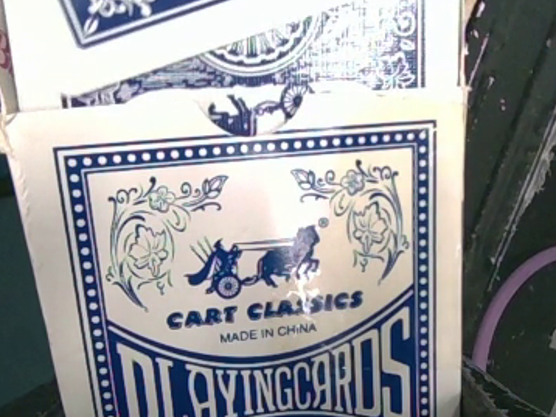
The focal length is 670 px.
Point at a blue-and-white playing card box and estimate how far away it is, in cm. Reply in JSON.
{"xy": [246, 255], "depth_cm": 9.8}
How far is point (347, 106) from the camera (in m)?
0.096
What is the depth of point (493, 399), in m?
0.106
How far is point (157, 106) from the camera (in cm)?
9.0
